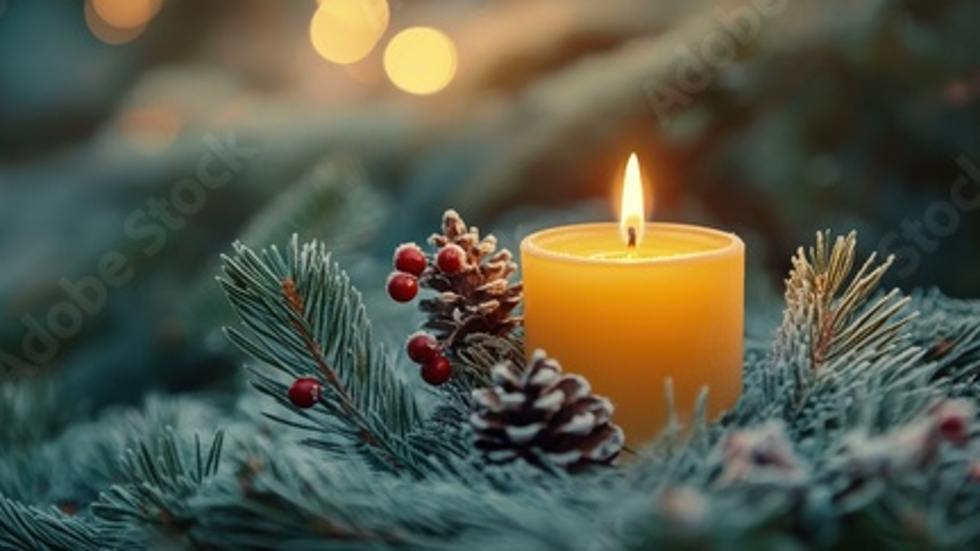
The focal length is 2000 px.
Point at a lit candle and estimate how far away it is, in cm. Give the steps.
Position in the image: (640, 311)
Endpoints: (538, 232), (738, 393)
Size in the image = √((738 - 538)² + (393 - 232)²) = 257 px
Actual size ≈ 8.0 cm
Distance = focal length · actual size / size in the image = 2000 · 8.0 / 257 = 62.3 cm
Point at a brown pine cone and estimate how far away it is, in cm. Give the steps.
Position in the image: (543, 418)
Endpoints: (472, 400), (624, 438)
Size in the image = √((624 - 472)² + (438 - 400)²) = 157 px
Actual size ≈ 4.5 cm
Distance = focal length · actual size / size in the image = 2000 · 4.5 / 157 = 57.3 cm
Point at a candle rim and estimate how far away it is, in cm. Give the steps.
Position in the image: (652, 227)
Endpoints: (520, 243), (742, 243)
Size in the image = 742 - 520 = 222 px
Actual size ≈ 7.2 cm
Distance = focal length · actual size / size in the image = 2000 · 7.2 / 222 = 64.9 cm
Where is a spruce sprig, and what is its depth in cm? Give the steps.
Position in the image: (325, 350)
Endpoints: (237, 243), (414, 475)
Size in the image = √((414 - 237)² + (475 - 243)²) = 292 px
Actual size ≈ 9.3 cm
Distance = focal length · actual size / size in the image = 2000 · 9.3 / 292 = 63.7 cm
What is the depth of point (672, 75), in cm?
98.2
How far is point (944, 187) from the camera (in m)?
0.957
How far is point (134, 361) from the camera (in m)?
0.951
